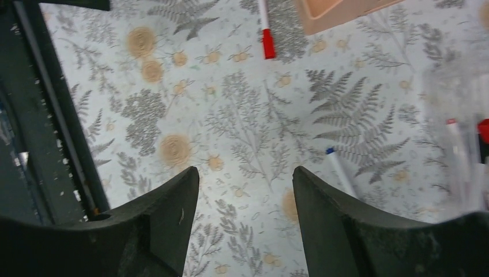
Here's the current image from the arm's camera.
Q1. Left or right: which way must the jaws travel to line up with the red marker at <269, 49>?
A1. right

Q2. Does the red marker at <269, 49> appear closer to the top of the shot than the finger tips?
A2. yes

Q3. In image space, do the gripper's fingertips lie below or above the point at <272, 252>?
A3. above

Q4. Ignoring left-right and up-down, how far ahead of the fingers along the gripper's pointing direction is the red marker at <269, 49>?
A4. approximately 0.193 m

